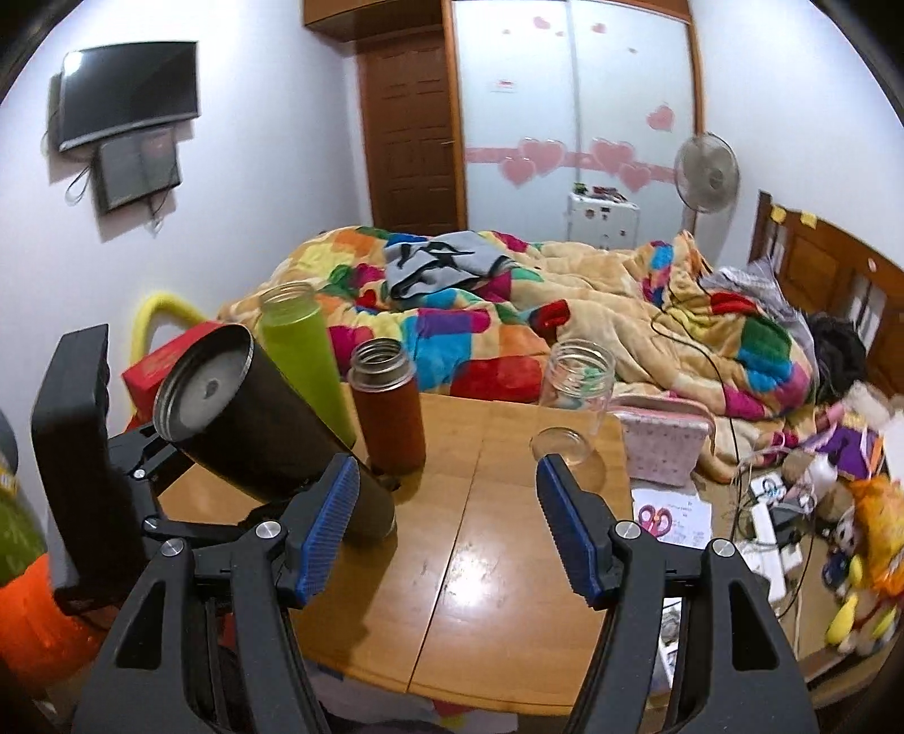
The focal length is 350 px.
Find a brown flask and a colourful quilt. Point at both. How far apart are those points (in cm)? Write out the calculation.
Brown flask: at (390, 413), depth ≈ 29.6 cm
Colourful quilt: at (565, 317), depth ≈ 65.7 cm
Gap in the image plane ≈ 32.3 cm
Depth gap = 65.7 − 29.6 = 36.1 cm
Straight-line distance = √(gap in the image plane² + depth gap²) = √(32.3² + 36.1²) = 48.4 cm
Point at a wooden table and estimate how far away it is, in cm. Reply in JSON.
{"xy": [498, 576], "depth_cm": 24.5}
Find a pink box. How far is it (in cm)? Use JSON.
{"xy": [667, 446], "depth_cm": 45.4}
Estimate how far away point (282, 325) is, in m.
0.272
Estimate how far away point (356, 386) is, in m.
0.288
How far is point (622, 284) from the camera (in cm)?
87.4
